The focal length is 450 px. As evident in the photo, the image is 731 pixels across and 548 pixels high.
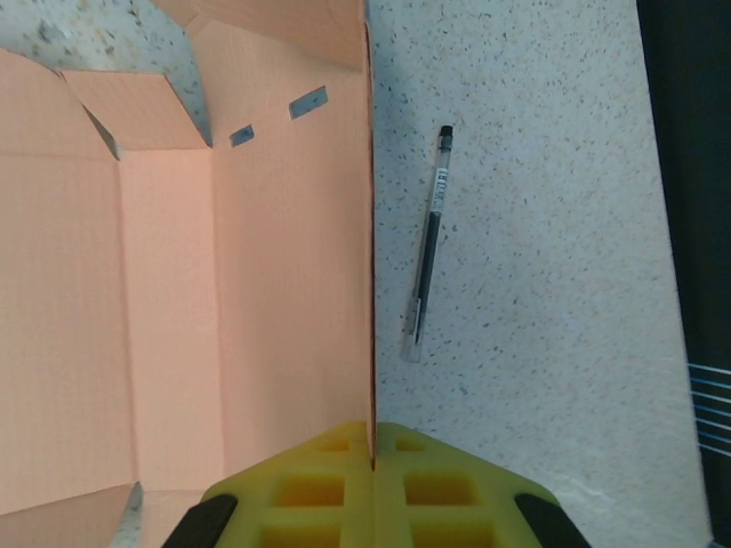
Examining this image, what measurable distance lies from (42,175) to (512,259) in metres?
0.270

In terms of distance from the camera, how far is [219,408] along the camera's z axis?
8.10 inches

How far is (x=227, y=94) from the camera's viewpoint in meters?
0.178

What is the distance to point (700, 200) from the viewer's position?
0.414m

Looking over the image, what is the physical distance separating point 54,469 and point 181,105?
0.503 ft

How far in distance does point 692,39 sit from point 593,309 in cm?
24.0

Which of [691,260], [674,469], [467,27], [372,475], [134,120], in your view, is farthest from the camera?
[674,469]

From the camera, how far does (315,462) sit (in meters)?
0.073

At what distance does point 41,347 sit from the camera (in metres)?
0.173

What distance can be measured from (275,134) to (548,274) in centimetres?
25.3

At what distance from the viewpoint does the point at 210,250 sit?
0.201m

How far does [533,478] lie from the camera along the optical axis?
348mm

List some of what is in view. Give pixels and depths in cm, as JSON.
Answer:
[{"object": "paper box", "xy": [230, 287], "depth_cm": 19.2}, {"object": "thin dark pen", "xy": [425, 244], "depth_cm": 27.3}]

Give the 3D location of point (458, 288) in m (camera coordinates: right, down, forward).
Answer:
(0.059, 0.006, 0.290)

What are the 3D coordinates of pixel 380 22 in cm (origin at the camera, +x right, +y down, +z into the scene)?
(0.8, -14.2, 24.5)

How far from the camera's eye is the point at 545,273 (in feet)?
1.098

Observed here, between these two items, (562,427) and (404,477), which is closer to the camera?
(404,477)
